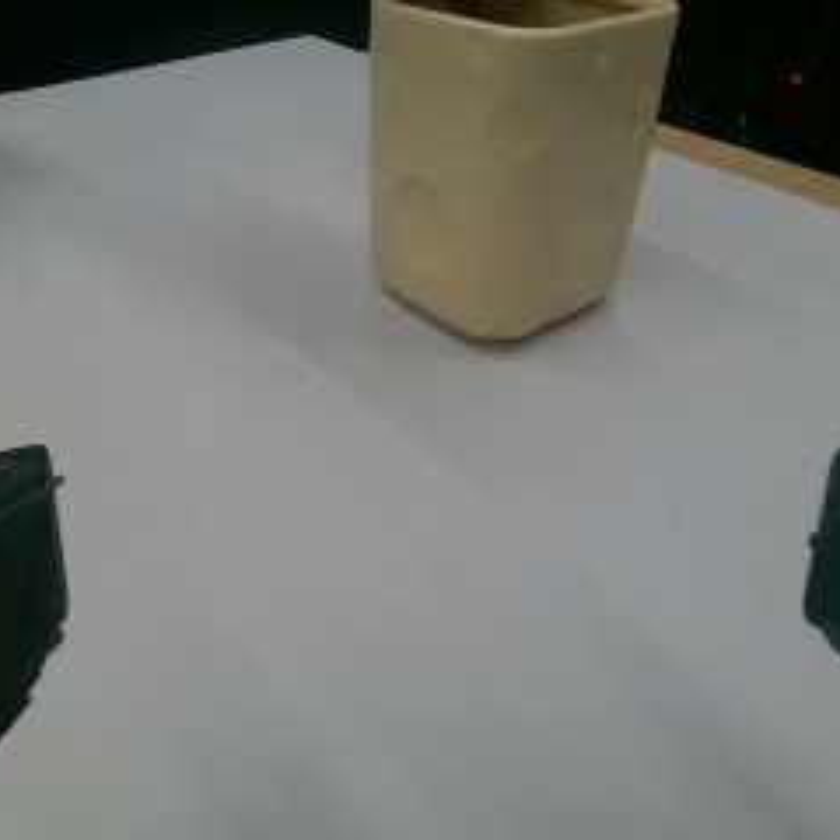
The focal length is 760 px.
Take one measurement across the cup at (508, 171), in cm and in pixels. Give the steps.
Real span ≈ 9.5 cm
Opposite edges: (372, 171), (642, 171)
Span in the image = 642 - 372 = 270 px
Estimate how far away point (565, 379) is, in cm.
26.9
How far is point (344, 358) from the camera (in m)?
0.280
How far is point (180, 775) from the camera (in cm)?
16.1
